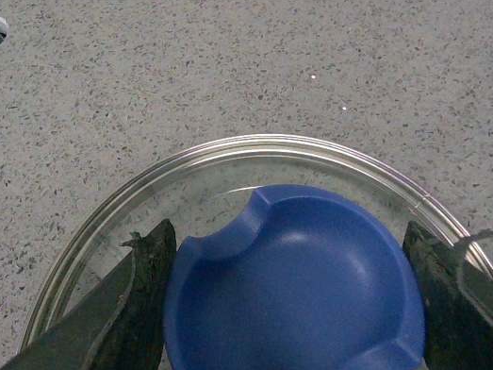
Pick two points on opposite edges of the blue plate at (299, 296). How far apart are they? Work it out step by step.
Actual size ≈ 5.6 cm
Opposite edges: (168, 285), (417, 285)
Size in pixels = 417 - 168 = 249 px
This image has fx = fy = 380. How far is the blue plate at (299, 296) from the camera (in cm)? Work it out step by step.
Distance from the camera = focal length * actual size / size in pixels = 380 * 5.6 / 249 = 8.5 cm
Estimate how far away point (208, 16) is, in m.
0.242
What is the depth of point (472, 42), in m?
0.230
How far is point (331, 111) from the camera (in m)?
0.202
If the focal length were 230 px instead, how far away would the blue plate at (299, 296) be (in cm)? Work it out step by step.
Distance from the camera = focal length * actual size / size in pixels = 230 * 5.6 / 249 = 5.2 cm
